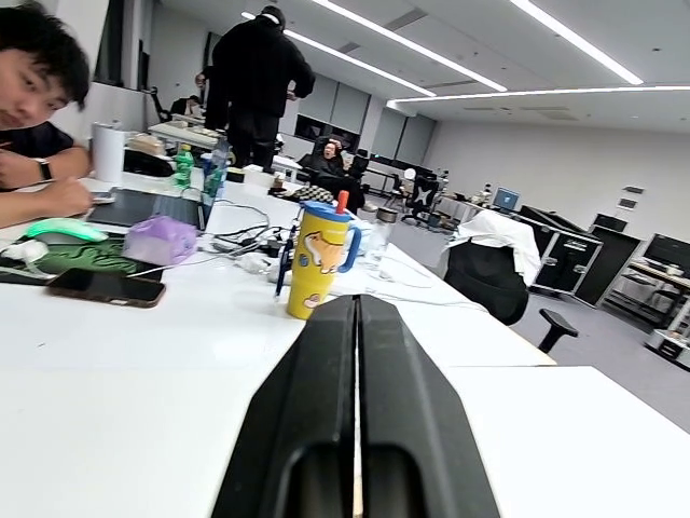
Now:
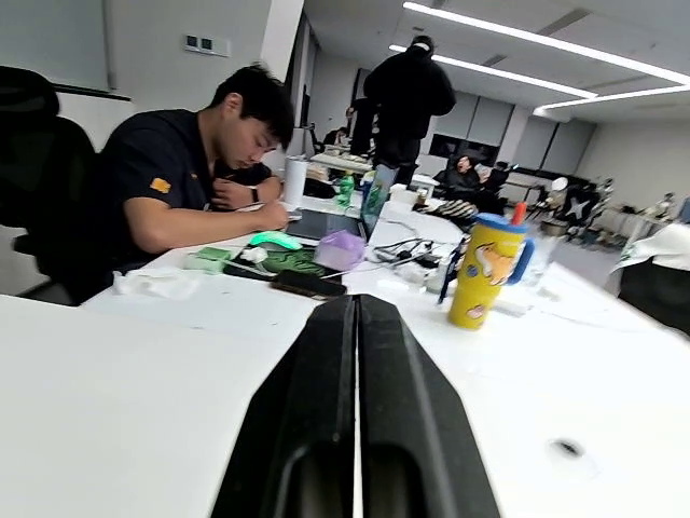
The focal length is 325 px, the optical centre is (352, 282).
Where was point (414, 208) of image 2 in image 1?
[270, 192]
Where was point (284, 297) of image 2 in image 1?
[65, 305]
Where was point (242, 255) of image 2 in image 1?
[5, 252]
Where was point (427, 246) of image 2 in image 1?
[275, 233]
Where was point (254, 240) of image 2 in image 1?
[32, 230]
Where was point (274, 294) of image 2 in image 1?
[50, 302]
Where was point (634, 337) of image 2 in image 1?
[450, 308]
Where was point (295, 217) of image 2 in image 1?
[105, 199]
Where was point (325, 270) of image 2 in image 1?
[138, 265]
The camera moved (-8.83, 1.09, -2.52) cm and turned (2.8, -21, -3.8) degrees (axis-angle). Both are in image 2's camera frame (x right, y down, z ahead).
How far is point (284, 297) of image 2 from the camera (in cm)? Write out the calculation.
Same point in image 1: (65, 305)
Lens distortion: small
With the camera's turn undone = (65, 305) rotated by (-2.8, 21, 3.8) degrees = (229, 303)
Parallax in x = 229 - 284 = -55 px
Pixels from centre = 229 - 352 = -123 px
Depth = (focal length * move right - pixels from centre * move ahead) / parallax = (325 * (-8.83) - (-123) * (-2.52)) / (-55) = (-2869.75 - 309.96) / (-55) = -3179.71 / (-55) = 57.8 cm
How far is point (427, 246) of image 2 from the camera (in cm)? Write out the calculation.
Same point in image 1: (275, 233)
Lens distortion: small
With the camera's turn undone = (275, 233) rotated by (-2.8, 21, 3.8) degrees = (399, 249)
Parallax in x = 399 - 427 = -28 px
Pixels from centre = 399 - 352 = 47 px
Depth = (focal length * move right - pixels from centre * move ahead) / parallax = (325 * (-8.83) - 47 * (-2.52)) / (-28) = (-2869.75 - (-118.44)) / (-28) = -2751.31 / (-28) = 98.3 cm
